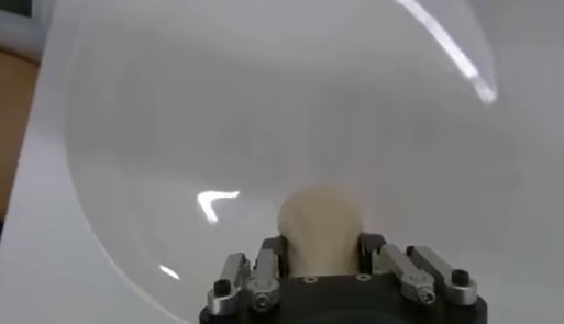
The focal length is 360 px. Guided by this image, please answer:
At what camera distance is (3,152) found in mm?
1008

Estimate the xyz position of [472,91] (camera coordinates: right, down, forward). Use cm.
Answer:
(15.1, -5.6, 27.7)

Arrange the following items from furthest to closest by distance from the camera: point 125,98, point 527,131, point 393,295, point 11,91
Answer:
point 11,91 → point 527,131 → point 125,98 → point 393,295

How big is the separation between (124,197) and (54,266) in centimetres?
7.4

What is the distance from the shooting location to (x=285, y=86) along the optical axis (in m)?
0.276

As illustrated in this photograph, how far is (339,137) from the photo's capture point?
0.280 metres

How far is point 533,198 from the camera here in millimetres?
293

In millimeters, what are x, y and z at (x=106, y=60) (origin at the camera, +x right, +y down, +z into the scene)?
(-120, -69, 255)

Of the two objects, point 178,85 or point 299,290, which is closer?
point 299,290

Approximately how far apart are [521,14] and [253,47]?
22.6 cm

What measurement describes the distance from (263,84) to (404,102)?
4.36 inches

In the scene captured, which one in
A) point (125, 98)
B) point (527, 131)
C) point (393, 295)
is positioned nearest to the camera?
point (393, 295)

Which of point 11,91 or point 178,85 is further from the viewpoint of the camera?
point 11,91

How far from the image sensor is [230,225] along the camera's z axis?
0.276 m

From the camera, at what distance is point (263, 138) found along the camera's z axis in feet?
0.909

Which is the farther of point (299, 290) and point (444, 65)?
point (444, 65)

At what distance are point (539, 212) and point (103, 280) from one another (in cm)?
35.4

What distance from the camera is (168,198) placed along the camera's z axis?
0.271 metres

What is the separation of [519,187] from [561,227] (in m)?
0.054

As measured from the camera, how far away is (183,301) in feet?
0.889

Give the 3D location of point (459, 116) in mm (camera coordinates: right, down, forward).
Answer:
(141, -36, 280)

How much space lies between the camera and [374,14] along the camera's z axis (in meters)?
0.271
